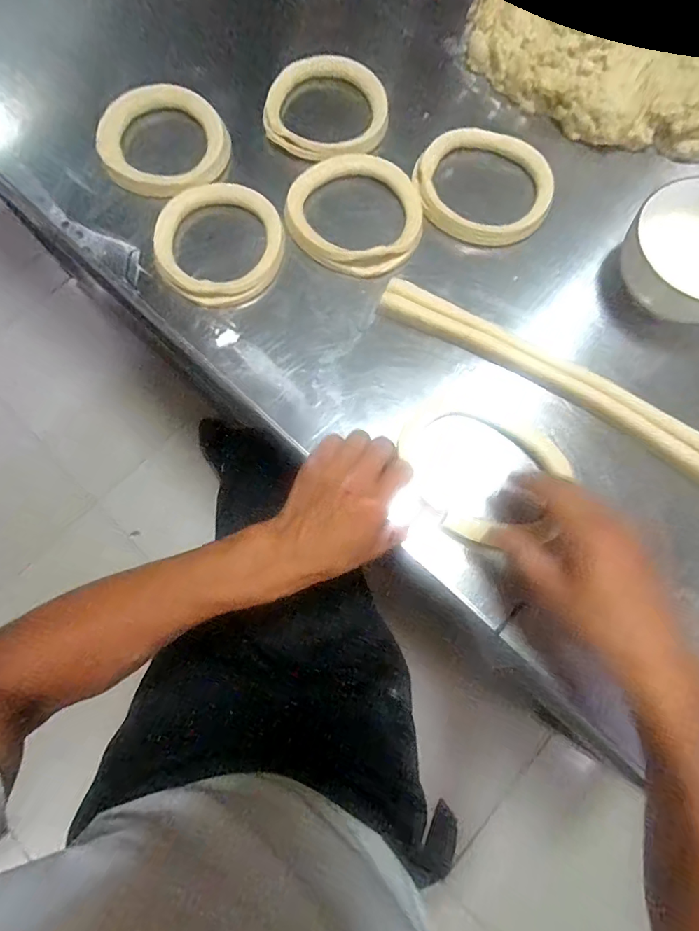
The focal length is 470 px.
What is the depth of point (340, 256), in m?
0.476
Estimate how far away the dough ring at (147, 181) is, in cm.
50.8
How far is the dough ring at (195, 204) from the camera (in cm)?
46.6
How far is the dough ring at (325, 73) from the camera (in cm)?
52.5
